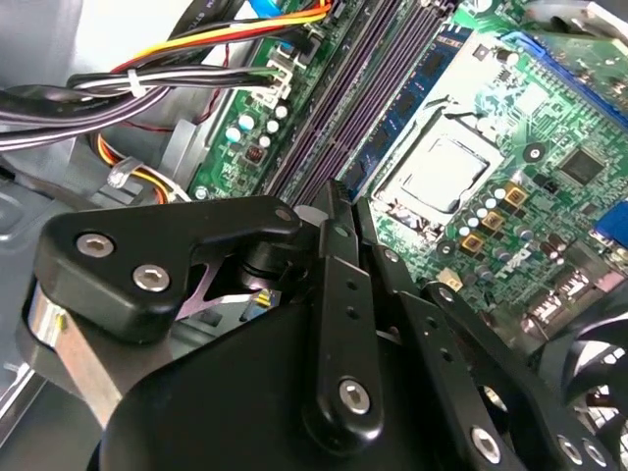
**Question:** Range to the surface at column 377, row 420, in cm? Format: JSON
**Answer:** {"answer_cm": 6.2}

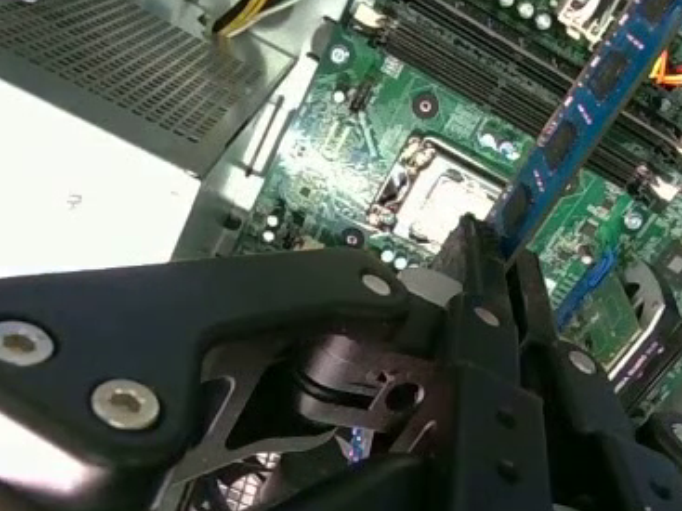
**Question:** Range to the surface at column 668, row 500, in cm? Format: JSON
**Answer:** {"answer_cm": 8.6}

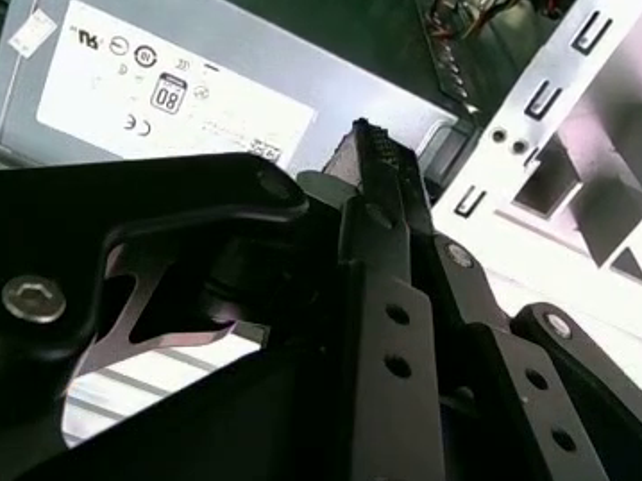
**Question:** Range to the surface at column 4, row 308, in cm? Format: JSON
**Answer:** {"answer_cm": 7.2}

